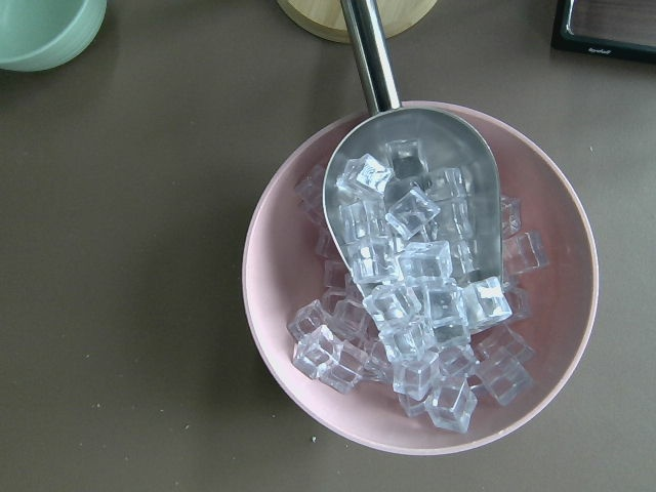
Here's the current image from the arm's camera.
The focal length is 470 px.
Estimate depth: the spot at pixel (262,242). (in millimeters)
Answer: 287 mm
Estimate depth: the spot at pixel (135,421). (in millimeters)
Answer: 369 mm
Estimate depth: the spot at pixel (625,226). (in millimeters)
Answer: 354 mm
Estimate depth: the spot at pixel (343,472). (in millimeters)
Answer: 354 mm
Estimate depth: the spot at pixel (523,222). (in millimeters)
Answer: 312 mm
